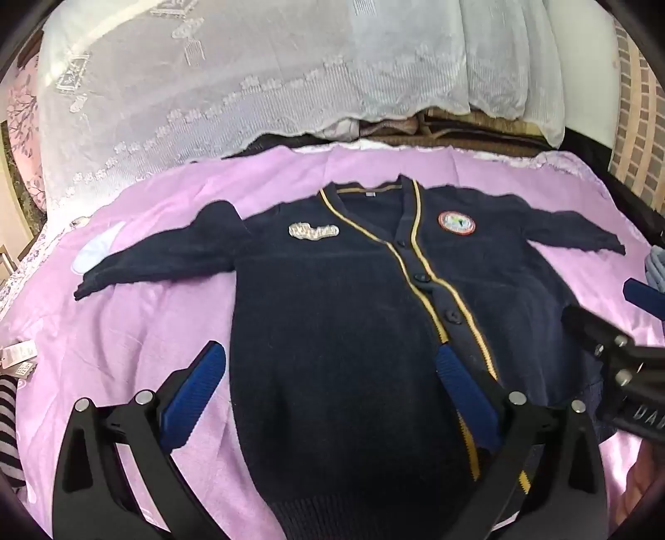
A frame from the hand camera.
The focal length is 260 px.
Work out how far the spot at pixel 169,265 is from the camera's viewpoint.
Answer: Roughly 26.0 cm.
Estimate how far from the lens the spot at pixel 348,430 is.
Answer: I'd say 12.8 cm.
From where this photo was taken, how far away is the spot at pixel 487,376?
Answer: Maybe 7.6 cm.
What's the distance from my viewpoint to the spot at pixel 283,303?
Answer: Roughly 21.2 cm from the viewpoint.
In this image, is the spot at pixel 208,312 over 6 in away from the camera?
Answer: Yes.
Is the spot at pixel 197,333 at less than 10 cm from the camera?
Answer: No.
